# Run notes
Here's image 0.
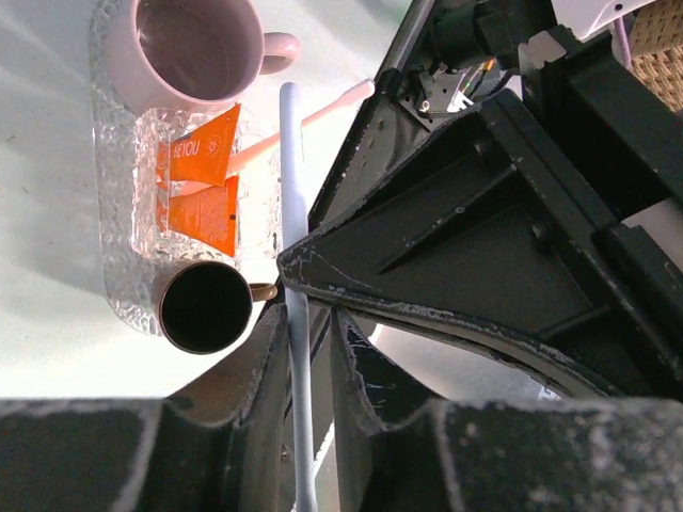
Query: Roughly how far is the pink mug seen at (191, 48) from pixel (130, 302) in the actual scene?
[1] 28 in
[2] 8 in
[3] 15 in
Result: [2] 8 in
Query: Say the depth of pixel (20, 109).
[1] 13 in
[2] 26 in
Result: [1] 13 in
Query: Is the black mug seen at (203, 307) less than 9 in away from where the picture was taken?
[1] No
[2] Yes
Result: [1] No
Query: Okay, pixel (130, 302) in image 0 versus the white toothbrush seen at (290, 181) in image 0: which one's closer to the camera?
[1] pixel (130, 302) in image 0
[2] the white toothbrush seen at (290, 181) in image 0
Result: [2] the white toothbrush seen at (290, 181) in image 0
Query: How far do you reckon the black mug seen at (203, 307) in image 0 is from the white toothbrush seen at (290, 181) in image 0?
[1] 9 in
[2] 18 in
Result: [1] 9 in
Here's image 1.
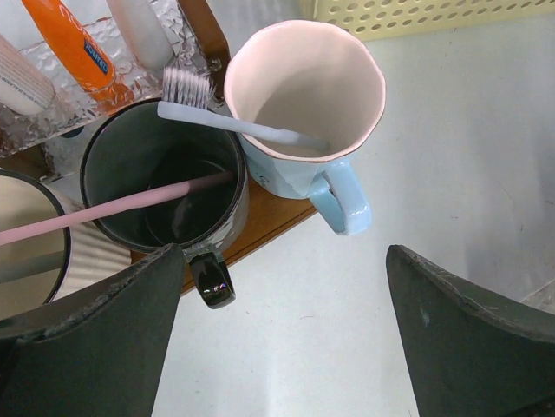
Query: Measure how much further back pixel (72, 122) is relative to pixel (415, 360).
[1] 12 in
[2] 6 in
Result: [2] 6 in
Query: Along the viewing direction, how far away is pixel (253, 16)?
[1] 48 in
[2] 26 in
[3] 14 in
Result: [3] 14 in
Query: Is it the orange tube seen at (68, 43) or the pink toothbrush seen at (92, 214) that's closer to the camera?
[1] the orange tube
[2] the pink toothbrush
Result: [2] the pink toothbrush
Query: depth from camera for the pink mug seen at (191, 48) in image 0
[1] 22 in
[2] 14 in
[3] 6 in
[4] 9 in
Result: [2] 14 in
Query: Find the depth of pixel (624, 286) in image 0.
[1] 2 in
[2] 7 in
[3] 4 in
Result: [3] 4 in
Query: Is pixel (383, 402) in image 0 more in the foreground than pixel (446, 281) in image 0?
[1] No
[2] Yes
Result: [2] Yes
